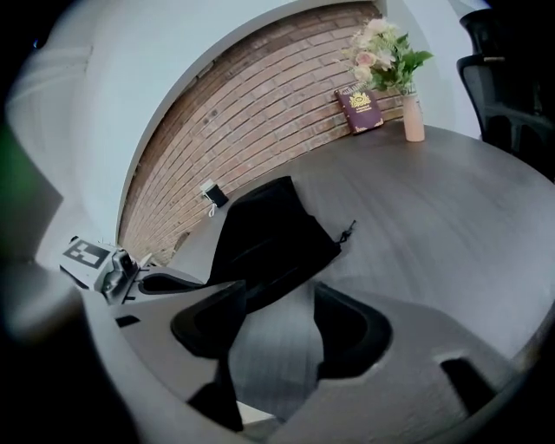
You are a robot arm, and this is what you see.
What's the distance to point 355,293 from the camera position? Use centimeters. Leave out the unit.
11.0
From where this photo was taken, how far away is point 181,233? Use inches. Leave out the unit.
48.8
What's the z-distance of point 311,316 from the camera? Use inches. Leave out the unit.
4.5
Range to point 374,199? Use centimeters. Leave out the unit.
18.5
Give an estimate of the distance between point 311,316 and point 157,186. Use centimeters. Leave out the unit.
140.1
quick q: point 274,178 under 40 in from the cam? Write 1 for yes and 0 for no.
1
